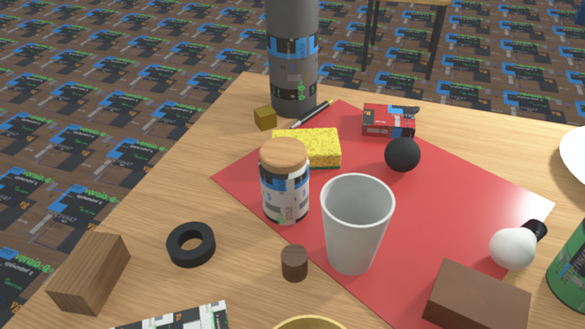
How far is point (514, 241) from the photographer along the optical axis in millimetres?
445

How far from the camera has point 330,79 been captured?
2319mm

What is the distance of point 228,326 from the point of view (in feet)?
1.404

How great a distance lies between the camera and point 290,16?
59.5 centimetres

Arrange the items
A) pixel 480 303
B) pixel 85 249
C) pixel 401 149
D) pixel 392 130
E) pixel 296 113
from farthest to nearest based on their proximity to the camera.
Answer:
pixel 296 113
pixel 392 130
pixel 401 149
pixel 85 249
pixel 480 303

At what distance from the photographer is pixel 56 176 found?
173.5 cm

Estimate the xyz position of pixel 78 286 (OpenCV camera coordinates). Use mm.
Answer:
(-230, 131, 418)

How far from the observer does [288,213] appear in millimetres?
507

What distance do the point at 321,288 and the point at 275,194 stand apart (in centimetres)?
12.6

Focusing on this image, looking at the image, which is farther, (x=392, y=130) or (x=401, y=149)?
(x=392, y=130)

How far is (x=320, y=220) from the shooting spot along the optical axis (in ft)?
1.753

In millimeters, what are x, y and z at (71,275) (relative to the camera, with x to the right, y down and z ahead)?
(-243, 123, 428)

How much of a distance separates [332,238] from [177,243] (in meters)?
0.201

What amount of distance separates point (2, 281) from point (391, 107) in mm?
1436

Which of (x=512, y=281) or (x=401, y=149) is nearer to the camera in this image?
(x=512, y=281)

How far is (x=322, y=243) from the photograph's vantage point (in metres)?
0.506

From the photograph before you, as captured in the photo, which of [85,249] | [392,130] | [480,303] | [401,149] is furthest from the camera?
[392,130]

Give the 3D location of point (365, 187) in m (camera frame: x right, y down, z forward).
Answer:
(0.086, 0.026, 0.454)

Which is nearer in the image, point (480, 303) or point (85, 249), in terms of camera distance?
point (480, 303)

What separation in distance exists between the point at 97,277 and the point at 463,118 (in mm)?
633

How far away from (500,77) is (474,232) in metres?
2.126

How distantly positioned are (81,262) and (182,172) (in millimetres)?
212

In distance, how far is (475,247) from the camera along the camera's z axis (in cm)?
49.7
